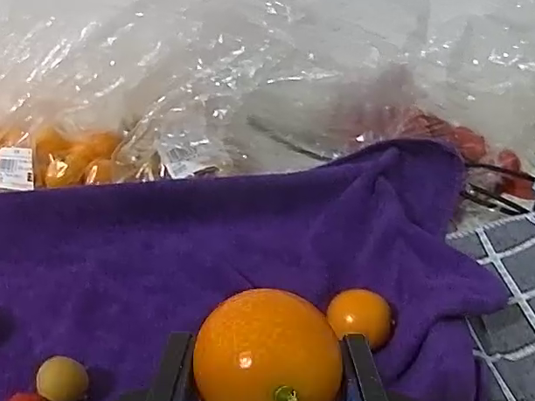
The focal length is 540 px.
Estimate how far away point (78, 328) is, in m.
0.298
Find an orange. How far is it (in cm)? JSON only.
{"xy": [267, 376], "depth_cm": 9.8}
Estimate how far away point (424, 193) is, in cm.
37.0
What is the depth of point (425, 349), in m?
0.242
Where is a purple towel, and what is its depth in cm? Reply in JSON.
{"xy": [153, 247], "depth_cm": 36.1}
